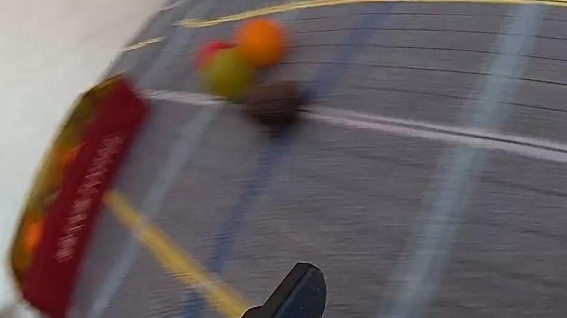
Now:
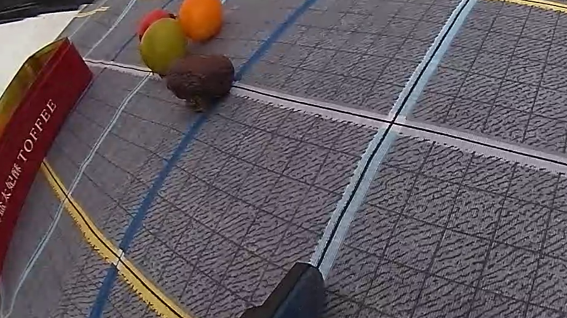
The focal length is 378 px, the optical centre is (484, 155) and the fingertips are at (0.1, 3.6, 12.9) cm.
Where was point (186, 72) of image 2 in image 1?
[254, 101]
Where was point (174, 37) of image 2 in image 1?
[235, 66]
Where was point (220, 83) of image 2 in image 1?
[291, 109]
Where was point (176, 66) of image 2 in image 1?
[241, 94]
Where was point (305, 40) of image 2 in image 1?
[370, 59]
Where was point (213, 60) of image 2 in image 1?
[278, 86]
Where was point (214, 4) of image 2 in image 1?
[270, 30]
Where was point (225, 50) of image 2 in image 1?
[289, 74]
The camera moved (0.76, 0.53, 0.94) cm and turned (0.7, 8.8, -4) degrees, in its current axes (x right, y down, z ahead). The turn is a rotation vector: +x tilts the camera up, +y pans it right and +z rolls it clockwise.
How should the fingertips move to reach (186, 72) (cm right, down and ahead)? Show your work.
Same point in image 1: (254, 101)
Lens distortion: too large to triangulate
Depth by eye: about 14.4 cm
Right of the camera: about -15.2 cm
Down from the camera: about -4.3 cm
Offset = (right, down, depth) - fingertips = (-15.2, -4.3, 14.4) - (0.1, 3.6, 12.9) = (-15.3, -7.9, 1.5) cm
Would closing now pinch that exact spot? no
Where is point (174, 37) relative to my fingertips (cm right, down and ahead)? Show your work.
Same point in image 1: (235, 66)
Lens distortion: too large to triangulate
Depth by eye: about 16.7 cm
Right of the camera: about -19.3 cm
Down from the camera: about -7.3 cm
Offset = (right, down, depth) - fingertips = (-19.3, -7.3, 16.7) - (0.1, 3.6, 12.9) = (-19.4, -10.9, 3.8) cm
Would closing now pinch that exact spot? no
